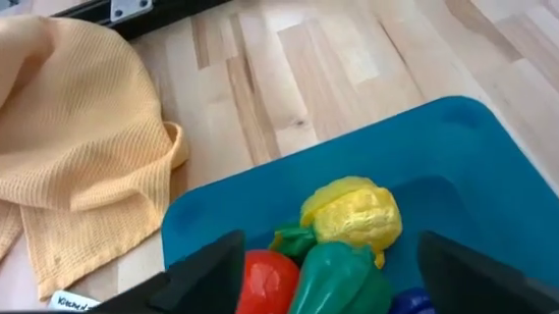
Q: What's the spacing between the jaw tips and the green toy pepper? Reply in plain English.
A: 56 mm.
Q: What distance separates the white tag from the camera? Reply in plain English.
A: 248 mm.
Q: My fingers vs the white tag: how far apart, left to right? Reply in plain English.
A: Just about 189 mm left.
